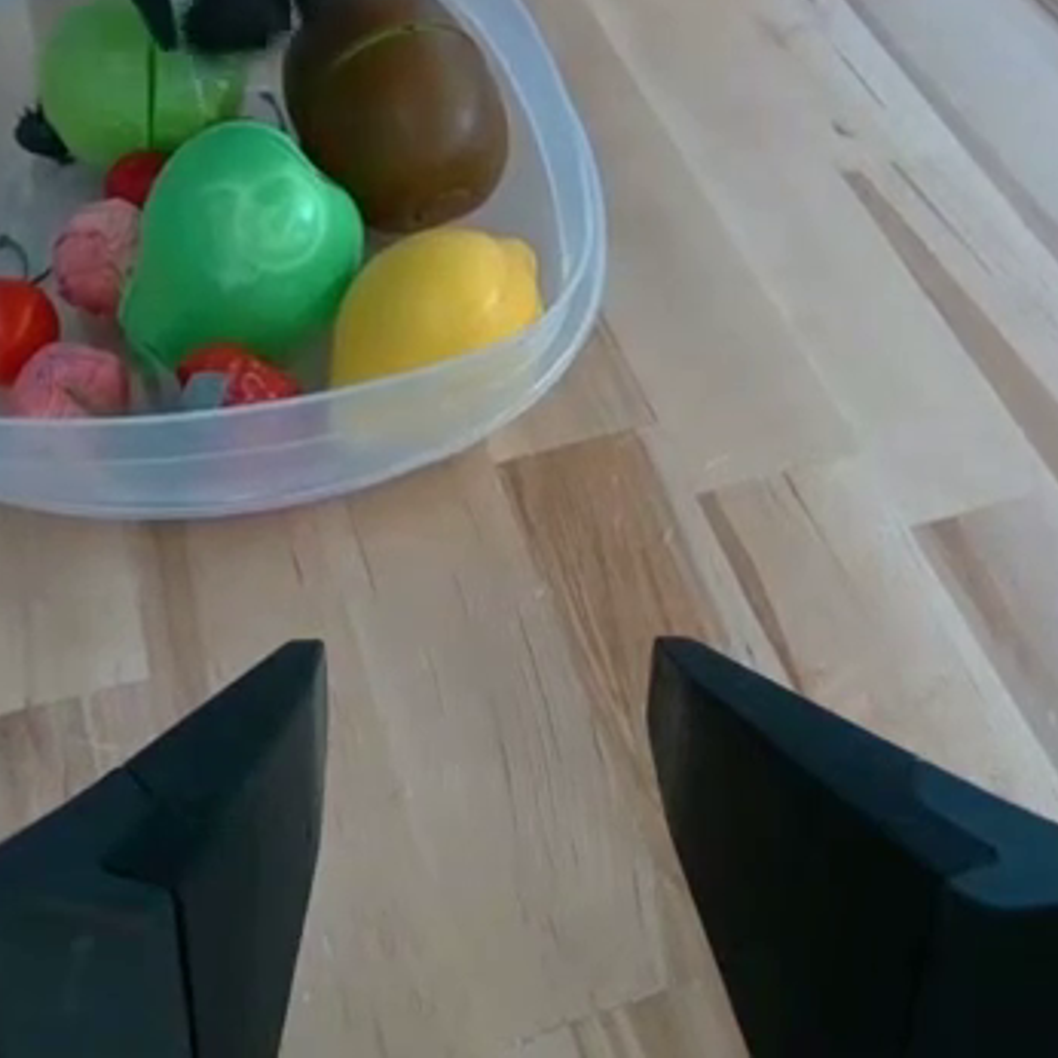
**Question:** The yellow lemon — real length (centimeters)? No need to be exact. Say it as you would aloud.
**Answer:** four centimetres

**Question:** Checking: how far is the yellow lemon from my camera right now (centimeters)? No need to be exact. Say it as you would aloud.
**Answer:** twenty-one centimetres

